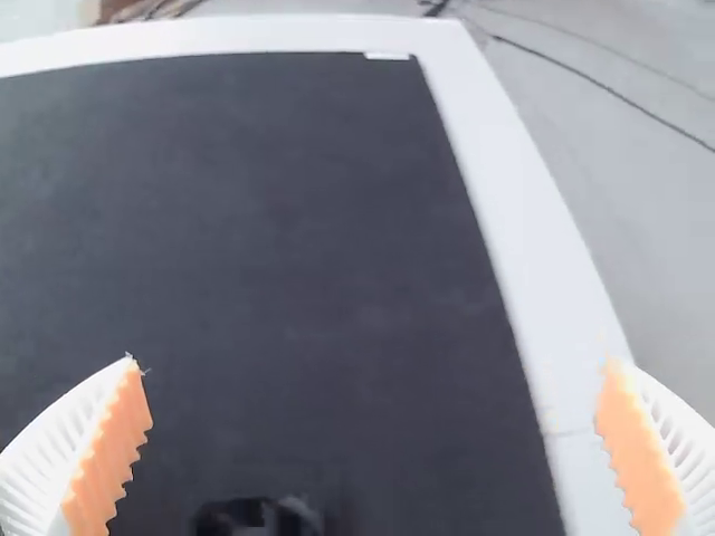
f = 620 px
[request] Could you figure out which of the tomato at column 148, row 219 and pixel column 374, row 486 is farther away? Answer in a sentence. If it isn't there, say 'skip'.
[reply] skip
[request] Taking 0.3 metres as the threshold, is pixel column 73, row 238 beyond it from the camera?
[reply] yes
